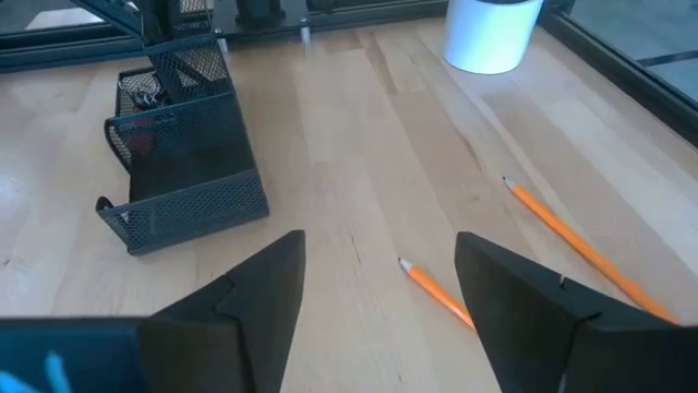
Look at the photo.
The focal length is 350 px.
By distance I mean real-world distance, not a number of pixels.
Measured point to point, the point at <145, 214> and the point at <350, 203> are 146 mm apart.
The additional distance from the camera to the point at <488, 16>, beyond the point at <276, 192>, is 68 mm.
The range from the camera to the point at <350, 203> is 289 mm.
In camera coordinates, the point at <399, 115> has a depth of 365 mm.
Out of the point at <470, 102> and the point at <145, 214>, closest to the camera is the point at <145, 214>.
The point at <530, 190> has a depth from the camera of 291 mm.
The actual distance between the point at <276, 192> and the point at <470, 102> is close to 225 mm.
